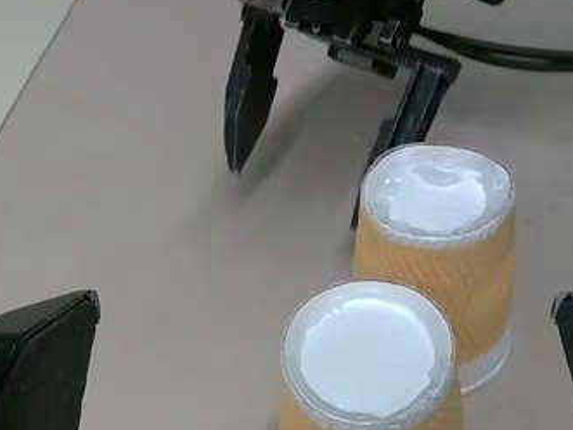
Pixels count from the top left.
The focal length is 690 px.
What's the distance to the surface at (x=244, y=292) from the camera position?
=> 32.0 cm
Give the 3D distance separating the surface at (x=137, y=344) and the paper cups at (x=376, y=429).
=> 15.3 cm
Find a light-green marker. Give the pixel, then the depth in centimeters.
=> no light-green marker in this image
